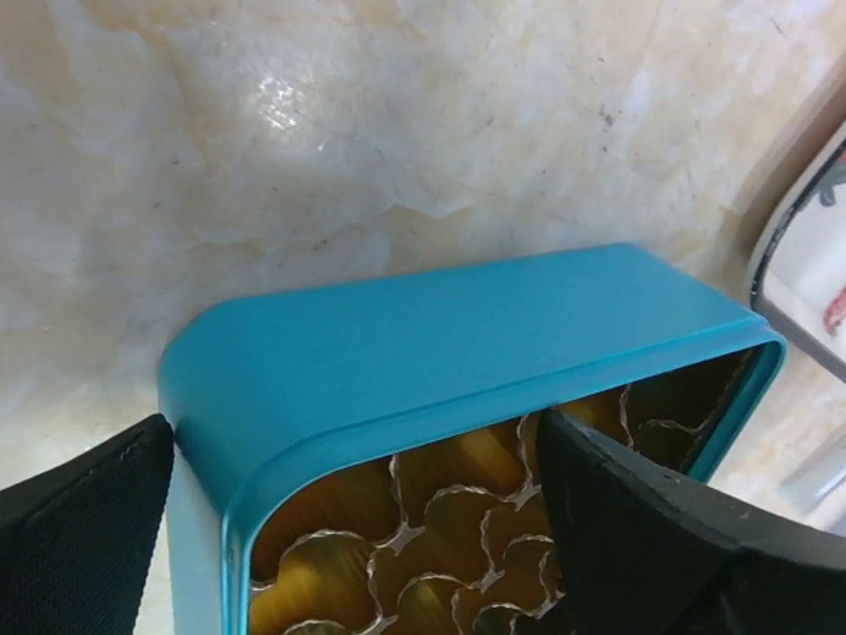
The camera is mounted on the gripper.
Operator: Determine the left-right offset of the teal box at pixel (325, 378) from the fingertips. I need it in centimeters. Format: JSON Positive means right.
Robot: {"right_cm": -0.7}
